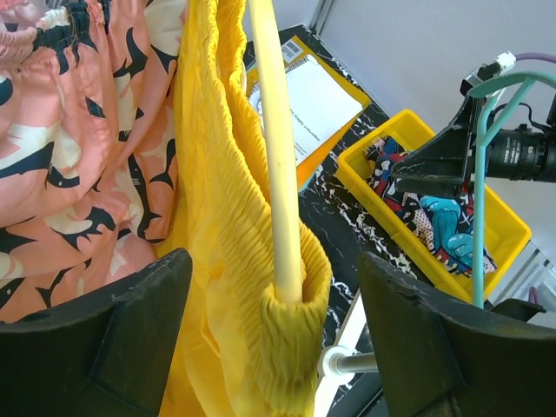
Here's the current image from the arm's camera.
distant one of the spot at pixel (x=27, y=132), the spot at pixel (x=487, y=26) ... the spot at pixel (x=487, y=26)
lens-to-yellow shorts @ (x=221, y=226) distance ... 0.194 metres
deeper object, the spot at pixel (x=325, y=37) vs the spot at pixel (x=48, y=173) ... the spot at pixel (x=325, y=37)
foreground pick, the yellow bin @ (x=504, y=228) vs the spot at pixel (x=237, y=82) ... the spot at pixel (x=237, y=82)
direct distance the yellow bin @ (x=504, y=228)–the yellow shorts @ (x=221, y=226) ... 0.729 metres
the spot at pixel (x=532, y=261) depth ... 0.735 metres
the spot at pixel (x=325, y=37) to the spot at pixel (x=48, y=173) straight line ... 0.839 metres
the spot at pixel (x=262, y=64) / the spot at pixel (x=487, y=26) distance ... 0.684 metres
